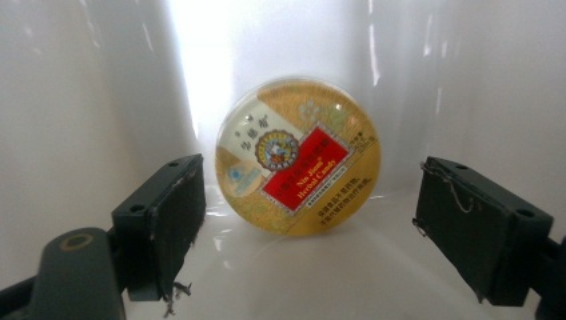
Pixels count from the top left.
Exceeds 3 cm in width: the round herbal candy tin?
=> Yes.
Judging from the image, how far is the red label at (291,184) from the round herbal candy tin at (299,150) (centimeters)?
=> Around 1.6 cm.
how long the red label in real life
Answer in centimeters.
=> Around 3.6 cm.
